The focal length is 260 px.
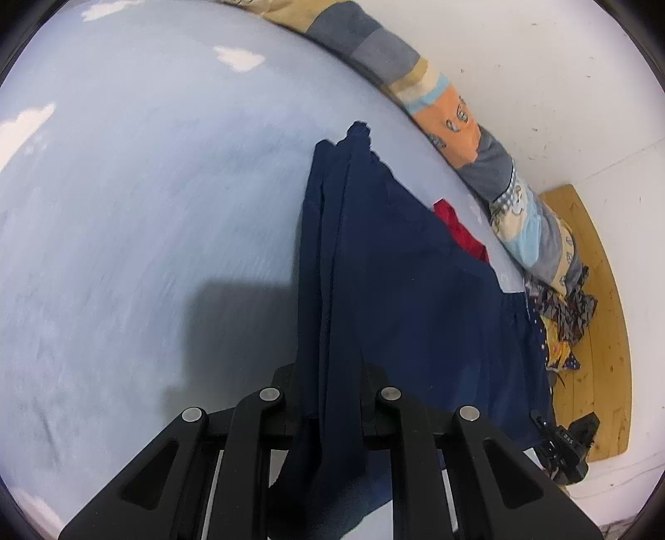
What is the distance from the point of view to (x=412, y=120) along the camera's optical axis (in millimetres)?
512

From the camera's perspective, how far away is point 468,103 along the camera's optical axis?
80.8 centimetres

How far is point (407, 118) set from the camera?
0.495 m

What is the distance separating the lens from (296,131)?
249 millimetres

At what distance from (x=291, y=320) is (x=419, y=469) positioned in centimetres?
14.1

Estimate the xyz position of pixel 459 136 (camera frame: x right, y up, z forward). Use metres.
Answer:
(0.303, 0.335, 0.479)

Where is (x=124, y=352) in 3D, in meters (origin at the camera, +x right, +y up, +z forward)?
(-0.114, -0.041, 0.104)

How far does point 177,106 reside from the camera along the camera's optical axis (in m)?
0.167

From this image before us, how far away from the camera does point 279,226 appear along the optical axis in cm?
19.6

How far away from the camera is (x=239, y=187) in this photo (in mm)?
185

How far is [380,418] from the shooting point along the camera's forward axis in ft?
0.238

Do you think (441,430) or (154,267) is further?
(154,267)

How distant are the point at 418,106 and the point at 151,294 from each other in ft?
1.952

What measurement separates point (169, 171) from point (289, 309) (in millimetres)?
138

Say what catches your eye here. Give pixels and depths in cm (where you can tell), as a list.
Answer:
- red cloth [462,232]: 36.3 cm
- long patchwork bolster [469,137]: 49.0 cm
- large navy blue garment [398,290]
- pale blue bed sheet [144,208]: 13.4 cm

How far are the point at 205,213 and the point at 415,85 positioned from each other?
0.524m

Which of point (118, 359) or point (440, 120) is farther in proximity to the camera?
point (440, 120)

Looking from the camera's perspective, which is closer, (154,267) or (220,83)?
(154,267)
